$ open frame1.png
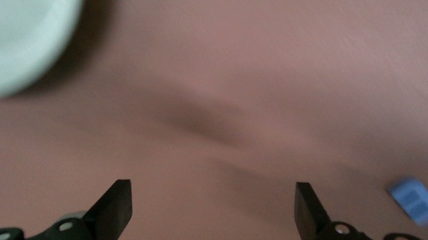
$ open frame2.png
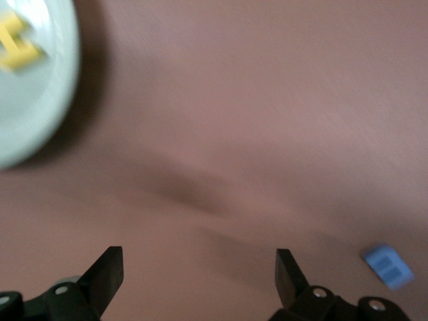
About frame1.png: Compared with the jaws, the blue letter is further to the right in the image.
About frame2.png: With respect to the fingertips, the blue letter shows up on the right side of the frame.
